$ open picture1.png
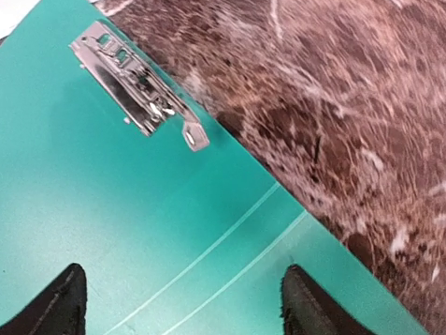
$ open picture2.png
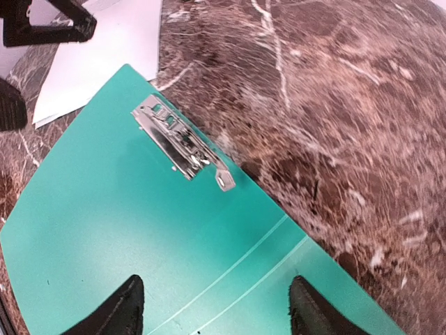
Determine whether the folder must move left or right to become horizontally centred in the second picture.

Right.

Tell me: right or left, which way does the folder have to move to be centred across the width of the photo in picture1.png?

Right.

